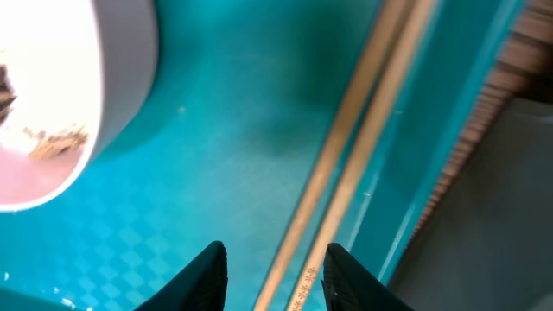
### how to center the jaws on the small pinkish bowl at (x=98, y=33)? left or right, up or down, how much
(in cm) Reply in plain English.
Before approaching the small pinkish bowl at (x=98, y=33), the arm must first move 4.0 cm to the left and 7.0 cm up.

